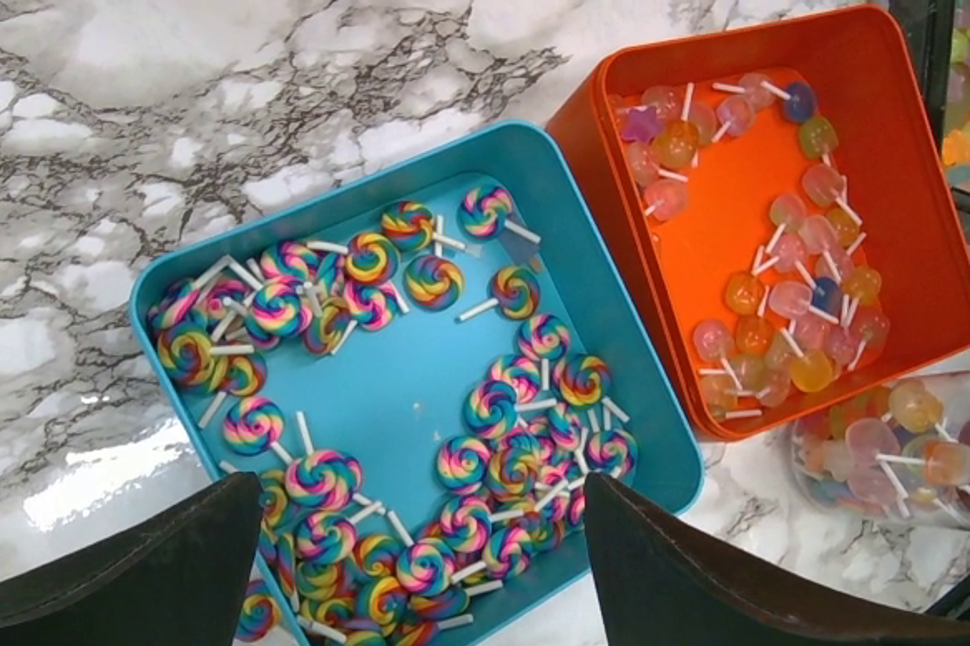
From where the picture was taken, the orange tray at 842,57 is about 0.35m away.
Along the camera's viewing axis, the blue tray at 381,402 is 0.30m out.
For the fingers to line up with the blue tray at 381,402, the hand should shift 0.02m left.
To line up with the orange tray at 842,57, the gripper must shift right.
